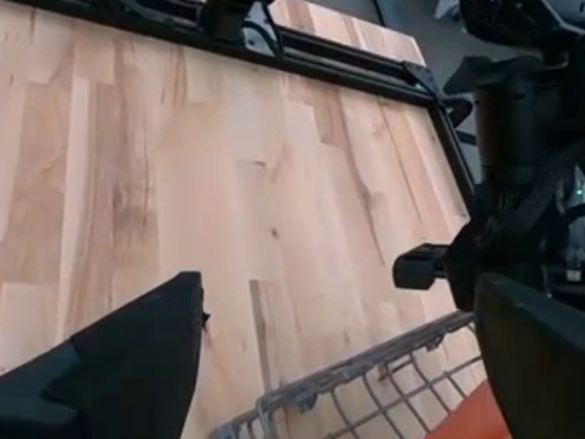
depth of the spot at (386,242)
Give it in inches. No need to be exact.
The depth is 27in.
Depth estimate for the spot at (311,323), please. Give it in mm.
Approximately 571mm.
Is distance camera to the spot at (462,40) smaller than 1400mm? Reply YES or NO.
NO
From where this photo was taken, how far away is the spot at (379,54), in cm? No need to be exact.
Around 91cm.
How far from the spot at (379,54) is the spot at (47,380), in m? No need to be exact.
0.91m
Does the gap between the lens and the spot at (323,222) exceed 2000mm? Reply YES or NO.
NO
